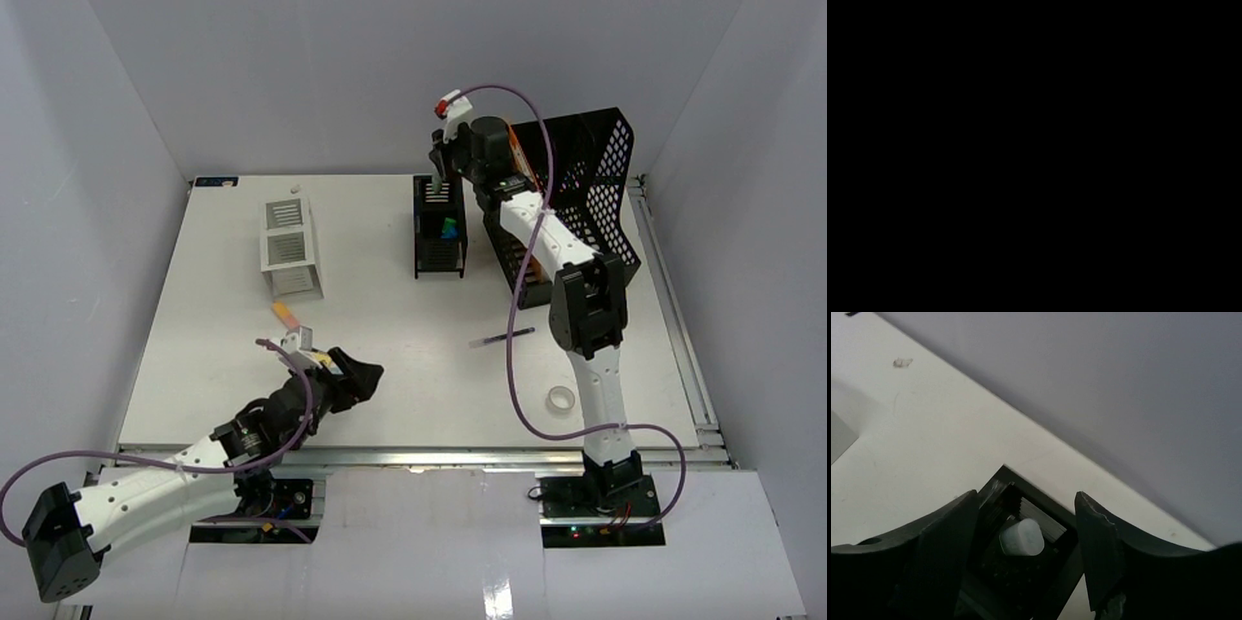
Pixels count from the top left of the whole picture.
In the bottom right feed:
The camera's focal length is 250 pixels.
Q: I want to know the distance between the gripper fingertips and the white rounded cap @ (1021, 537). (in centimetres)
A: 7.7 centimetres.
